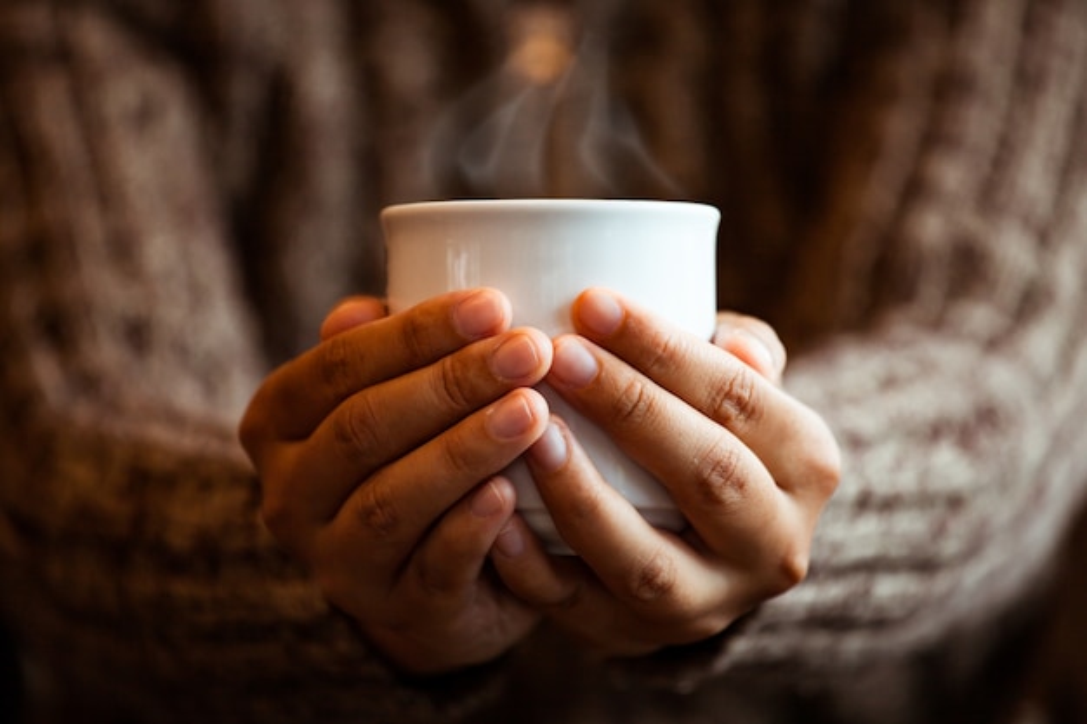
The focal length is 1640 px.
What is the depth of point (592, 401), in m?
0.424
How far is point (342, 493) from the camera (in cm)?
45.5
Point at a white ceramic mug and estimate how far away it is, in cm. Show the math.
Location: (549, 290)
Opposite edges: (407, 204), (681, 516)
Size in pixels = sqrt((681 - 407)^2 + (516 - 204)^2) = 415 px
Real size: about 10.7 cm
Distance = focal length * real size / size in pixels = 1640 * 10.7 / 415 = 42.3 cm
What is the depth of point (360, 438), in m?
0.438
